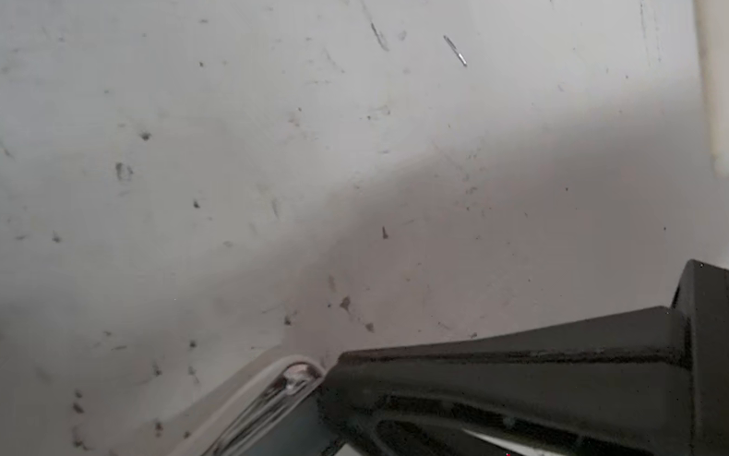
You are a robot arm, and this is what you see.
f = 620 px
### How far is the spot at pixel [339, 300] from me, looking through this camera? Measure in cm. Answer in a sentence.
The picture puts the spot at pixel [339, 300] at a depth of 17.6 cm.

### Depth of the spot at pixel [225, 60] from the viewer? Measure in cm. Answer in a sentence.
From where the picture was taken, the spot at pixel [225, 60] is about 17.0 cm away.

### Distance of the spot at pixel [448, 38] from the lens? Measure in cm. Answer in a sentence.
Relative to the camera, the spot at pixel [448, 38] sits at a depth of 22.8 cm.

